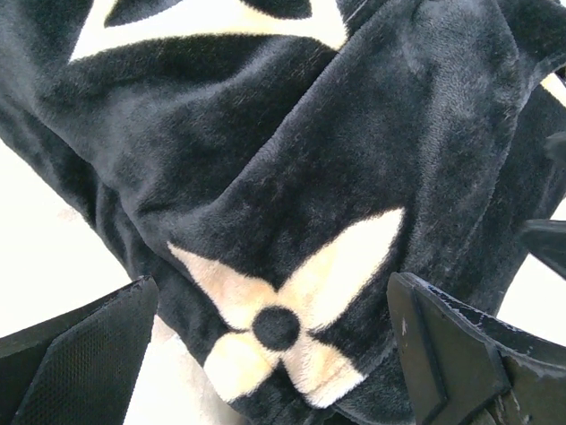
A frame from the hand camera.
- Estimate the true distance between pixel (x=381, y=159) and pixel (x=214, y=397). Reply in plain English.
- Straight-line distance, pixel (x=381, y=159) to pixel (x=214, y=397): 229 millimeters.
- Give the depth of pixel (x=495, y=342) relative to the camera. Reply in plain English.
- From where the picture was taken, pixel (x=495, y=342) is about 78 millimeters away.
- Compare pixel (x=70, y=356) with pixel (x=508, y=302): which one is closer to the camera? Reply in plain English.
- Of pixel (x=70, y=356) and pixel (x=508, y=302), the lower depth value goes to pixel (x=70, y=356).
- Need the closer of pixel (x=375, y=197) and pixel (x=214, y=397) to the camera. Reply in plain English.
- Between pixel (x=375, y=197) and pixel (x=214, y=397), the lens is nearest to pixel (x=375, y=197).
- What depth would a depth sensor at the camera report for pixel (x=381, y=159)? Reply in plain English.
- In camera coordinates, pixel (x=381, y=159) has a depth of 186 millimeters.
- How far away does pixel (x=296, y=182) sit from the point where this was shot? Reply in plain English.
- In camera coordinates, pixel (x=296, y=182) has a depth of 185 millimeters.
